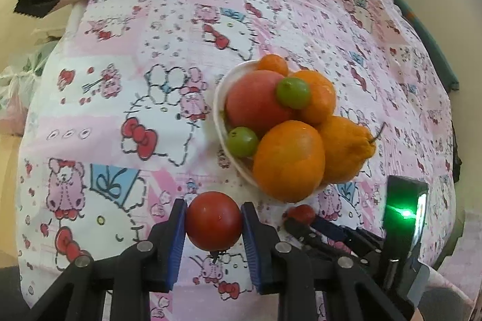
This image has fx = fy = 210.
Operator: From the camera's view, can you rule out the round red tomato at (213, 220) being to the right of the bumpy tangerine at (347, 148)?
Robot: yes
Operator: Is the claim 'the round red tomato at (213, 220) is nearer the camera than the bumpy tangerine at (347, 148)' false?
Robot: no
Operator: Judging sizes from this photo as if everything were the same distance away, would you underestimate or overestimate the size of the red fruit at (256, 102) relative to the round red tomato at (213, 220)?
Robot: underestimate
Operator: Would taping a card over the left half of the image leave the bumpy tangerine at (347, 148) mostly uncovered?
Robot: yes
